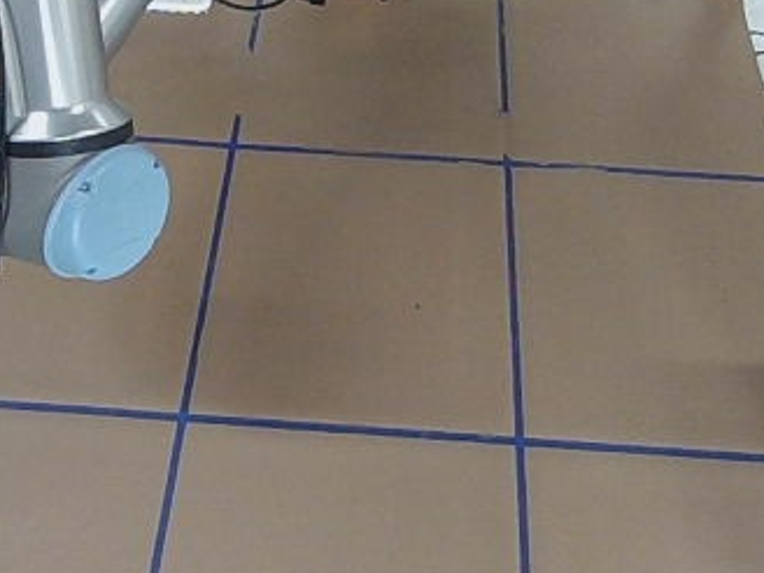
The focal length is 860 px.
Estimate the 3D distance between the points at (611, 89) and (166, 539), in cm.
88.7
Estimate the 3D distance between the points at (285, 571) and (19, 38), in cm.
62.4
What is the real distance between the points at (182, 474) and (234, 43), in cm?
67.7
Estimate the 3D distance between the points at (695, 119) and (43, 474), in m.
1.016
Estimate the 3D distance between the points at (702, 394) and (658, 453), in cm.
9.8
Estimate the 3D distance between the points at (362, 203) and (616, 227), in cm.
34.9
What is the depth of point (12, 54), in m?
0.669
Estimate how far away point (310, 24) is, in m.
1.398
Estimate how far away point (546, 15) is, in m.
1.408
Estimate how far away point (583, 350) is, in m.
1.074
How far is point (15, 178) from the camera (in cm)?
68.5
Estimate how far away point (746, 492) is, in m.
0.975
